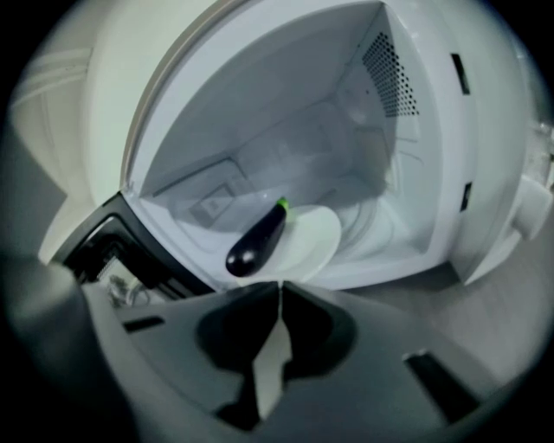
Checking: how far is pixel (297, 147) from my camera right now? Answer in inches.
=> 10.9in
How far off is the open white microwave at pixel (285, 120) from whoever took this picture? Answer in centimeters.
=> 24.2cm
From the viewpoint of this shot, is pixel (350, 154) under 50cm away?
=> yes
